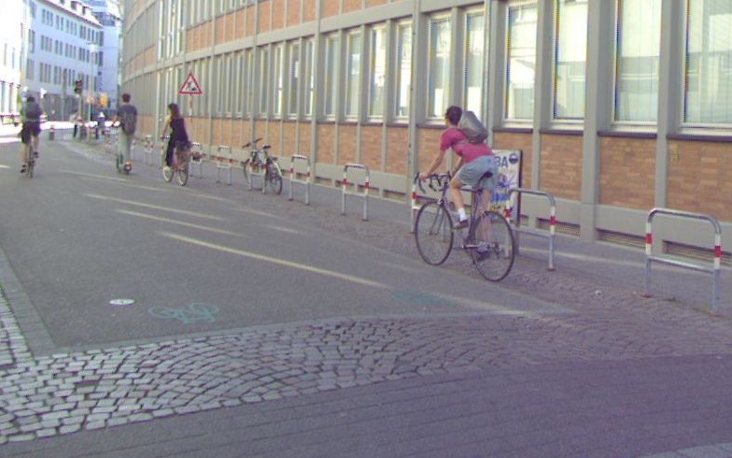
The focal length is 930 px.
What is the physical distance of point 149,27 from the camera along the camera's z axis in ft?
149

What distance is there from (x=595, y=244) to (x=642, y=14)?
2.91 meters

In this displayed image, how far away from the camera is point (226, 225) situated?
40.2ft

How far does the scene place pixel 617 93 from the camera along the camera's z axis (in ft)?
39.5

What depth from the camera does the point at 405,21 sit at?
17528mm

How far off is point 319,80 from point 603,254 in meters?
11.4

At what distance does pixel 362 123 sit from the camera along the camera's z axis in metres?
19.0

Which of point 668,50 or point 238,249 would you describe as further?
point 668,50

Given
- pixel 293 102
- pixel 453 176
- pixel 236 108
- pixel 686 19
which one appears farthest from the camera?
pixel 236 108

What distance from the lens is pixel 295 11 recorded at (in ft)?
75.1

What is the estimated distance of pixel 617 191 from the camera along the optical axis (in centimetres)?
1201

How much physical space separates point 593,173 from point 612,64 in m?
1.43

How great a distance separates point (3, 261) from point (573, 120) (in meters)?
7.67

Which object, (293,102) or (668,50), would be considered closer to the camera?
(668,50)

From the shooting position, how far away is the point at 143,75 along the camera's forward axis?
4695 centimetres

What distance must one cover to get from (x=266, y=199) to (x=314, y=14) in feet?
21.3

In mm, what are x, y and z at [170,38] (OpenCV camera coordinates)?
(-8441, -7910, 39672)

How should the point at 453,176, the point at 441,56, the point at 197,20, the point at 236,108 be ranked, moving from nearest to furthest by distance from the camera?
the point at 453,176 < the point at 441,56 < the point at 236,108 < the point at 197,20

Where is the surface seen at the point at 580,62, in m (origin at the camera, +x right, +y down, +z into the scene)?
(3.02, -2.25, 12.81)

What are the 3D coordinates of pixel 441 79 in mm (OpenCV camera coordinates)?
(1355, -2572, 16371)

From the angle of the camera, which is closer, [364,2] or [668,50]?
[668,50]

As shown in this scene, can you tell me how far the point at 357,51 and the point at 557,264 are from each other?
406 inches

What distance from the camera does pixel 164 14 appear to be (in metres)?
39.5
